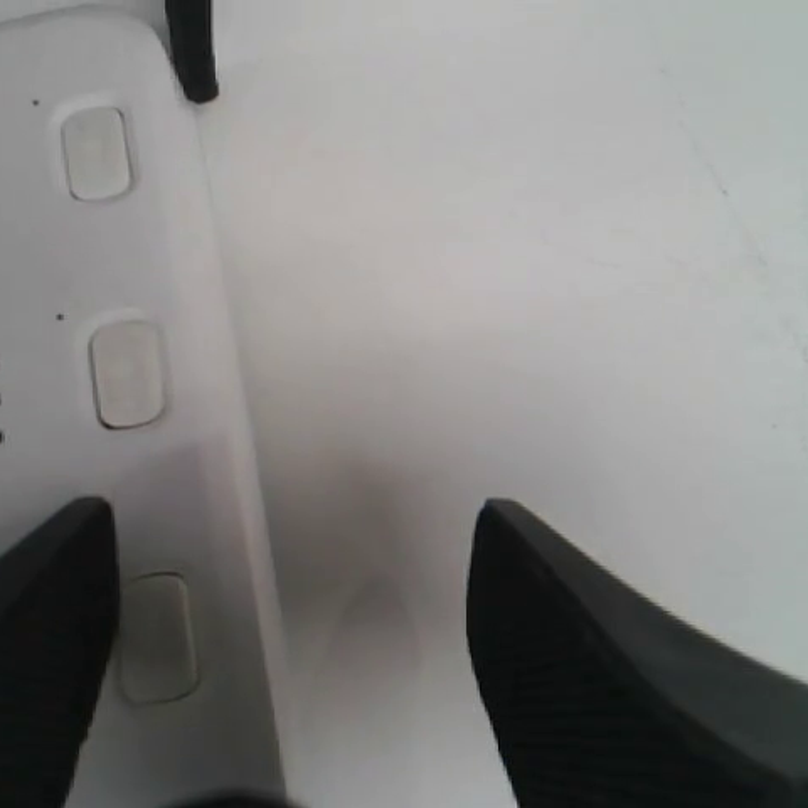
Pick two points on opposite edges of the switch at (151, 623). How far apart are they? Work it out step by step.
True span ≈ 1.8 cm
Edge pixels: (146, 576), (162, 703)
Span in the image = √((162 − 146)² + (703 − 576)²) = 128 px
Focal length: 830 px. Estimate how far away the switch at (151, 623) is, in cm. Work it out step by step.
Depth = focal length × true span ÷ span in the image = 830 × 1.8 ÷ 128 = 11.7 cm
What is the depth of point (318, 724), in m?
0.144
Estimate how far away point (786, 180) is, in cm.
16.0
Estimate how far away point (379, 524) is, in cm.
15.2
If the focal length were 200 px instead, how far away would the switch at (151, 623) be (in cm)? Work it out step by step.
Depth = focal length × true span ÷ span in the image = 200 × 1.8 ÷ 128 = 2.8 cm
